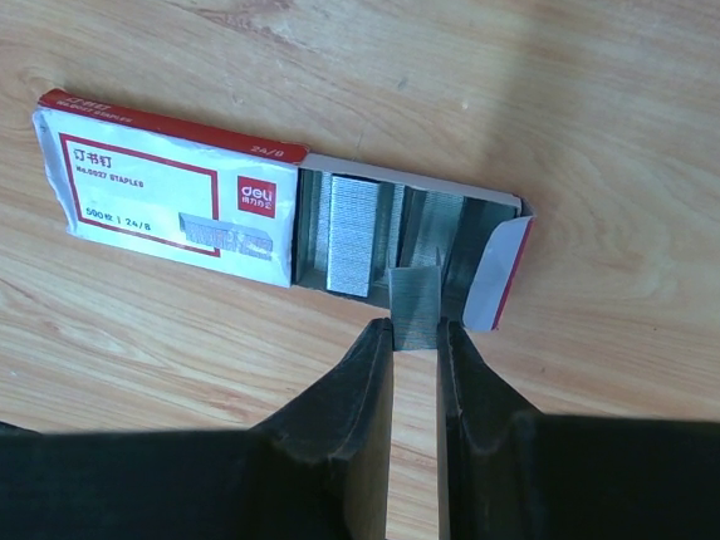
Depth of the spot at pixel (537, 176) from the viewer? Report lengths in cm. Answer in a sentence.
The spot at pixel (537, 176) has a depth from the camera of 13 cm.
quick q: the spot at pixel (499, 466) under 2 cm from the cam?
no
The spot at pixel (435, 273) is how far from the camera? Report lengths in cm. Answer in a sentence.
The camera sees the spot at pixel (435, 273) at a depth of 14 cm.
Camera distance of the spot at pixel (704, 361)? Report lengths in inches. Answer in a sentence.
Relative to the camera, the spot at pixel (704, 361) sits at a depth of 6 in.
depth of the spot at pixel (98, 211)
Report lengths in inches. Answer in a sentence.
The estimated depth of the spot at pixel (98, 211) from the camera is 6 in.
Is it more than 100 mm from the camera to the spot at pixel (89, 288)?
yes
